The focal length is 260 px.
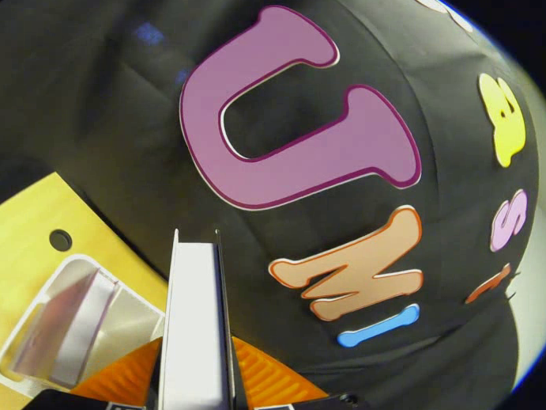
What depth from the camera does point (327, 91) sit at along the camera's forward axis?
11.84 inches

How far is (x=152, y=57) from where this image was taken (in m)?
0.279

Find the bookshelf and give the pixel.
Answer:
(74, 328)

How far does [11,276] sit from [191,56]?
0.488 m

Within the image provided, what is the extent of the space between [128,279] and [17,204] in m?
0.311

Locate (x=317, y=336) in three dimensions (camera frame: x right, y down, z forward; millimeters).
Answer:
(150, 406, 621)

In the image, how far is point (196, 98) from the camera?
322 mm

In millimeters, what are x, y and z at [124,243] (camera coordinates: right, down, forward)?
(-344, 97, 508)

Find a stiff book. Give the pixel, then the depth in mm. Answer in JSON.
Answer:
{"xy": [194, 340], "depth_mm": 101}

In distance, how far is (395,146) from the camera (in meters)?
0.239

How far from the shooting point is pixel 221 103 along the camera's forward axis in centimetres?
31.9

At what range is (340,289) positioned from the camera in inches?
19.65

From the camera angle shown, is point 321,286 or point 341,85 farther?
point 321,286

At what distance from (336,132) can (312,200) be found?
0.155 metres

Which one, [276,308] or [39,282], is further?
[276,308]

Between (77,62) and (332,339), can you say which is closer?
(77,62)

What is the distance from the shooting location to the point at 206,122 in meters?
0.333

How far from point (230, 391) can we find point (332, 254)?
1.268 ft

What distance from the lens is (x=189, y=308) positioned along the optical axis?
0.391 feet
